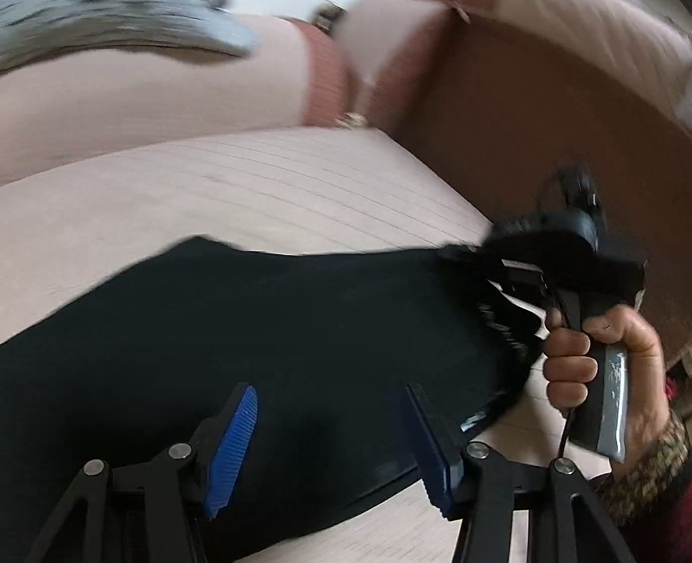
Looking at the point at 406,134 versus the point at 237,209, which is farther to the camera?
the point at 406,134

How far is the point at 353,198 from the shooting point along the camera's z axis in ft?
1.154

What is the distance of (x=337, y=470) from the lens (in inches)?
5.44

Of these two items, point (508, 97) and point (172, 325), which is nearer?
point (172, 325)

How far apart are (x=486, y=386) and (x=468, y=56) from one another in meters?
0.630

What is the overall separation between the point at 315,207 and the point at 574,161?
1.377 feet

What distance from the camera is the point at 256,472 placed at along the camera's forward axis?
0.125 meters

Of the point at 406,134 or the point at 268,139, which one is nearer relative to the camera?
the point at 268,139

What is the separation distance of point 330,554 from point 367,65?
714 mm

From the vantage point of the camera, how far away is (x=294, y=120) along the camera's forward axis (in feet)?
1.618

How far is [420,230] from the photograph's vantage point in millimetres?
349

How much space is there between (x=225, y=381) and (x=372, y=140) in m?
0.515

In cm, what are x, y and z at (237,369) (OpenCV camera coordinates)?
(-6.0, 4.9, 16.0)

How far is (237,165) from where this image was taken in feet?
1.136

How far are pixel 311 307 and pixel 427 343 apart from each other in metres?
0.086

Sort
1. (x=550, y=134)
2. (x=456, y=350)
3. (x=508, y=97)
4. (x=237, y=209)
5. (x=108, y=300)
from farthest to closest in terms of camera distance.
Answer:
1. (x=508, y=97)
2. (x=550, y=134)
3. (x=237, y=209)
4. (x=456, y=350)
5. (x=108, y=300)

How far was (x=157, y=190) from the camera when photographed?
27.5 centimetres

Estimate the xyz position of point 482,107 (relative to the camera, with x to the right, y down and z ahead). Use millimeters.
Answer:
(265, -337, 487)

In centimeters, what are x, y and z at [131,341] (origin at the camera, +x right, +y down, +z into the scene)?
(-12.5, 3.3, 14.7)

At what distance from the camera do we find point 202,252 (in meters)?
0.212

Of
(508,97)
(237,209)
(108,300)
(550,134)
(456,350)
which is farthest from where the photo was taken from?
(508,97)

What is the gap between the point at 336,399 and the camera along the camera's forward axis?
167 millimetres

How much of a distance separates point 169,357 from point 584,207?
0.301m
